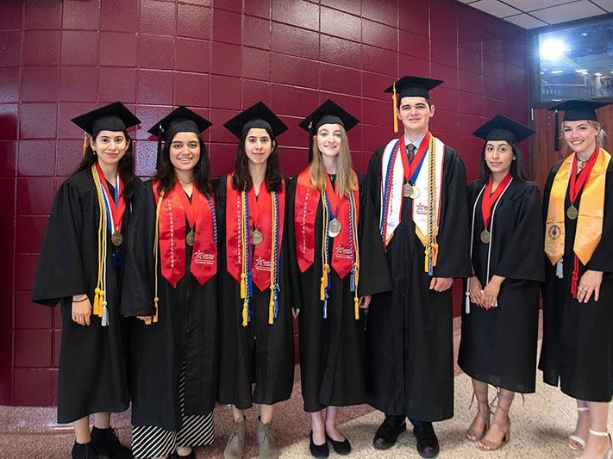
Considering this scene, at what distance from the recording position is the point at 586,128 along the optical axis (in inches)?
91.6

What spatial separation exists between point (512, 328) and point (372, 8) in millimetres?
2969

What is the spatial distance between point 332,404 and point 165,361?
0.88 metres

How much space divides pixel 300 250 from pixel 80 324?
3.73 ft

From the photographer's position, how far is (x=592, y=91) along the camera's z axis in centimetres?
474

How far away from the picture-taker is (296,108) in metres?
3.46

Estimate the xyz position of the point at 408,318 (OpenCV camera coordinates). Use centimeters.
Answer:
(55, 48, 237)

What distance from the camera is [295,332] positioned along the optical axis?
3.51m

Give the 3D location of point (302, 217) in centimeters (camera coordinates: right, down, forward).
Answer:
(-2, -6, 235)

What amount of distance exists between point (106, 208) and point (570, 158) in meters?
2.50

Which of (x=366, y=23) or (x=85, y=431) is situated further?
(x=366, y=23)

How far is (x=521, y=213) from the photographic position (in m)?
2.32

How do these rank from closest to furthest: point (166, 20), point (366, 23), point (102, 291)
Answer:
point (102, 291) → point (166, 20) → point (366, 23)

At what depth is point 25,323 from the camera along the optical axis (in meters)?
2.92

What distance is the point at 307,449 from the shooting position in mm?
2447

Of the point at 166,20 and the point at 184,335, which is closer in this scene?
the point at 184,335

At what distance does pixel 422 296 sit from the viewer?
92.3 inches

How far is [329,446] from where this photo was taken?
2.46 m

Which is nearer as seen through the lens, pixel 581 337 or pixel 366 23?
pixel 581 337

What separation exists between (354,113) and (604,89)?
2995mm

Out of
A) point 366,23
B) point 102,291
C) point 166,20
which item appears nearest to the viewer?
point 102,291

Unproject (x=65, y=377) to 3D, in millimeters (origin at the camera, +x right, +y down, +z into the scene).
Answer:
(-1158, 715, 2168)

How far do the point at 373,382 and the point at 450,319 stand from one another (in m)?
0.55
